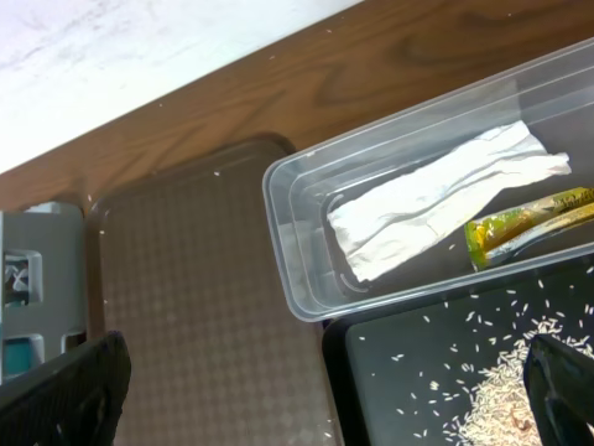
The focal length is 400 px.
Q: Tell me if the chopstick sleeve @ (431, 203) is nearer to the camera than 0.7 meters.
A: yes
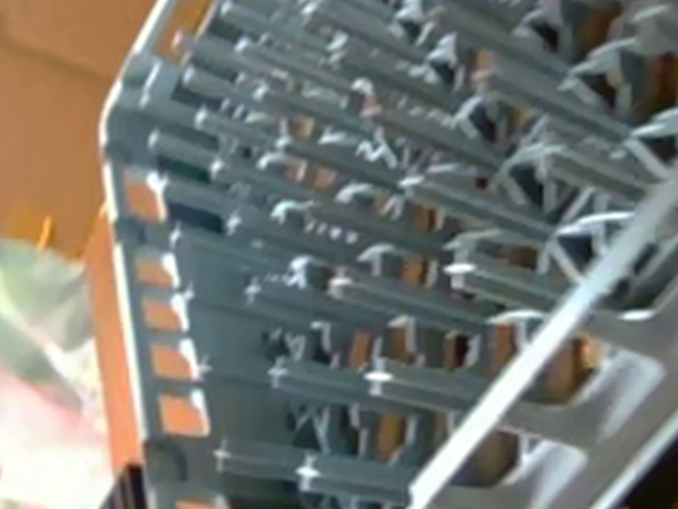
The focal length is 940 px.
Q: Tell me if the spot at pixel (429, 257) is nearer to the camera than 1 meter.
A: yes
